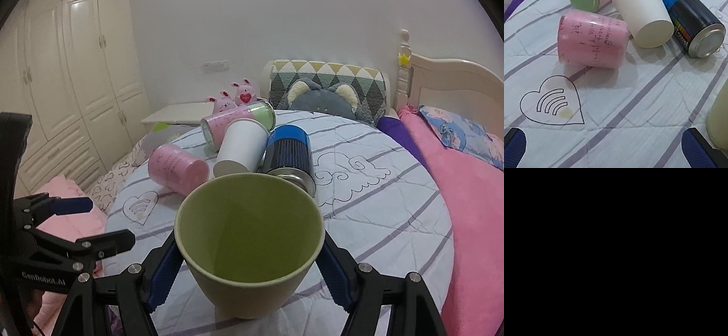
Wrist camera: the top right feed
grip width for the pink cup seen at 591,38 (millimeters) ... 69
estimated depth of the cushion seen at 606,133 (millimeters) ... 170
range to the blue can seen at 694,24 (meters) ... 0.208
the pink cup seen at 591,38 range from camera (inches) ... 7.1
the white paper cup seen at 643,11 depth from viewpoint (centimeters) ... 21.5
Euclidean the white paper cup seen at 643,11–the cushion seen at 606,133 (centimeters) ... 14.5
